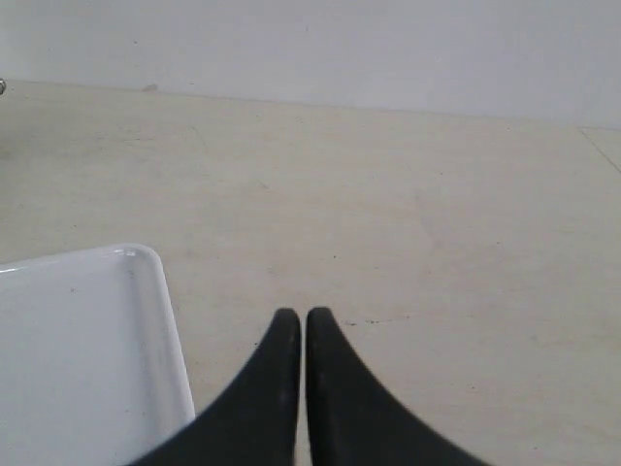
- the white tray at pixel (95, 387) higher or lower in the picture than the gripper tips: lower
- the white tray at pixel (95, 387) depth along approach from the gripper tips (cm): 13.9
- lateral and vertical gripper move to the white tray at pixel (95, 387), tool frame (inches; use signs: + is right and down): [-5.1, 5.2]
